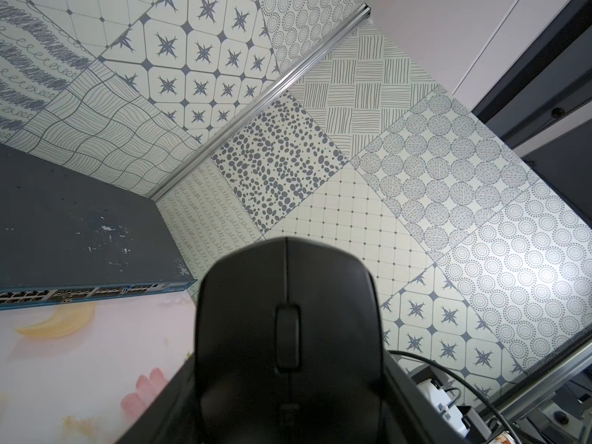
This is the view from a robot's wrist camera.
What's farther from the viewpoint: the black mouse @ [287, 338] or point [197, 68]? Probably point [197, 68].
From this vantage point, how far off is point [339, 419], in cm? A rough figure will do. It's roughly 7cm from the lens.
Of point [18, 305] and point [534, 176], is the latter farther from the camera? Yes
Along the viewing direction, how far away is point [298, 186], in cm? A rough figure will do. Estimated at 77cm.
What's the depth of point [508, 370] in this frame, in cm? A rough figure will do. Point [508, 370] sits about 63cm away.
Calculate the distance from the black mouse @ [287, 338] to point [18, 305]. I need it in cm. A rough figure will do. roughly 48cm
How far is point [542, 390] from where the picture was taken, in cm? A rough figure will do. Its depth is about 59cm.
